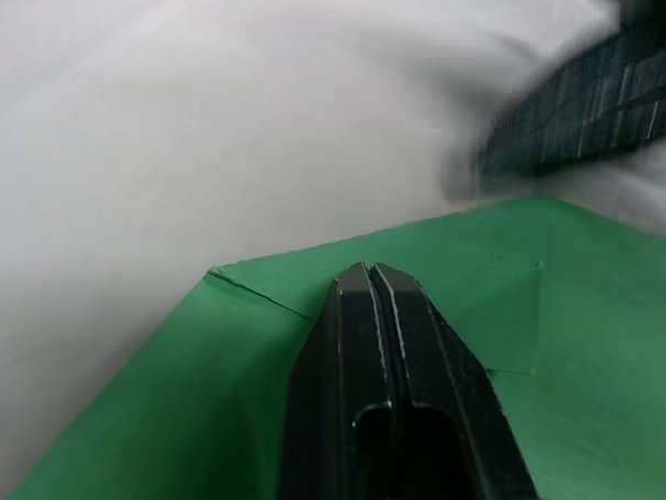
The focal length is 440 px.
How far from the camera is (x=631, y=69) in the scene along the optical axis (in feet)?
0.33

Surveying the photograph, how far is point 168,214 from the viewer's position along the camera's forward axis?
0.354ft

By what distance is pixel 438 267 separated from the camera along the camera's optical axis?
0.351ft

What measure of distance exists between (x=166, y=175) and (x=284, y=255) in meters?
0.04

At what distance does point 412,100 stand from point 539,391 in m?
0.10

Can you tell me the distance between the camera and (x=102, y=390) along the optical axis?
0.267 ft

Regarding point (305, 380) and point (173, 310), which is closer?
point (305, 380)

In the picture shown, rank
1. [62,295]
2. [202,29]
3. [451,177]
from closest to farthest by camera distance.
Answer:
[62,295] → [451,177] → [202,29]

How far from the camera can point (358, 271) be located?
3.56 inches

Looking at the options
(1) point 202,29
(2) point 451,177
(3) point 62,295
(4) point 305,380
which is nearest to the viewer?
(4) point 305,380

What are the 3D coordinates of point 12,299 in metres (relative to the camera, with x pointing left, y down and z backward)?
(0.067, 0.010, -0.091)

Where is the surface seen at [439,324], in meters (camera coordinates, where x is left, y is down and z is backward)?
(-0.017, 0.012, -0.070)

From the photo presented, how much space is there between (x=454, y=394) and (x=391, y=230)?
2.28 inches

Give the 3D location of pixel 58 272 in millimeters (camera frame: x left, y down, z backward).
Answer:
(61, 5, -96)

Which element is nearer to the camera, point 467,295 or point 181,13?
point 467,295

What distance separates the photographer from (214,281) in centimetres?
9.8

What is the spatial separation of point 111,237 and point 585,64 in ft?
0.40

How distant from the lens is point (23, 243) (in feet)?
0.32

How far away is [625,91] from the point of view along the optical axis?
0.10 m

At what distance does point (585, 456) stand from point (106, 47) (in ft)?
0.58

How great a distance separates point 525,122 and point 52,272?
4.61 inches

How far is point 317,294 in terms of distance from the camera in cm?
9.8

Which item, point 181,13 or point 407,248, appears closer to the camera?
point 407,248
